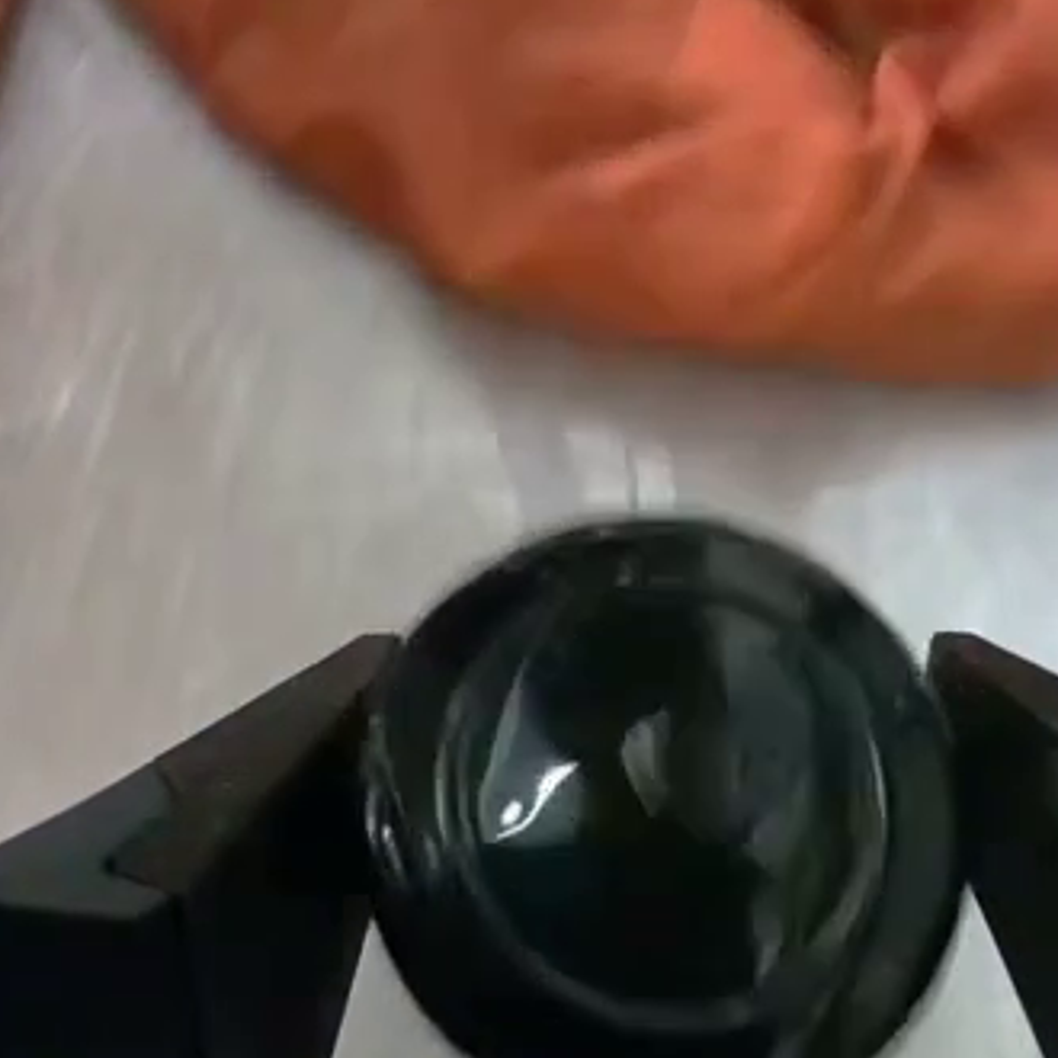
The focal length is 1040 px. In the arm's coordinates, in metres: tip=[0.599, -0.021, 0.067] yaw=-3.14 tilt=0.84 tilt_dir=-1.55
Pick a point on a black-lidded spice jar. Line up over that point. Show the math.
Black-lidded spice jar: at (655, 787)
Spot straight below the gripper: (677, 687)
Error right in the picture ≈ -0.004 m
Error up in the picture ≈ -0.017 m
Picture right, in the arm's axes = (cos(yaw), sin(yaw)) = (cos(-3.14), sin(-3.14)) = (-1.000, -0.002)
Picture up, in the arm's axes = (-sin(yaw), cos(yaw)) = (0.002, -1.000)
Move = error right · picture right + error up · picture up = -0.004 · (-1.000, -0.002) + (-0.017) · (0.002, -1.000) = (0.004, 0.017) m
Target = tip + move = (0.599, -0.021) + (0.004, 0.017) = (0.603, -0.004) m
Distance to move = √(0.004² + 0.017²) = 0.017 m
Lined up before the move (within 0.02 m)? 0.017 < 0.02, so yes
